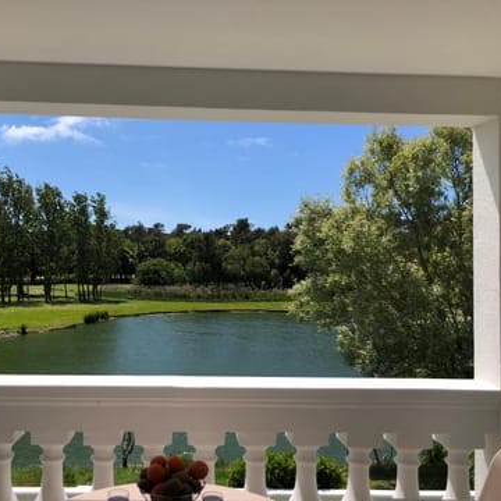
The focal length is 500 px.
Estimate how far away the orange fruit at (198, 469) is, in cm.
121.0
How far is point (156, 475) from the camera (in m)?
1.187
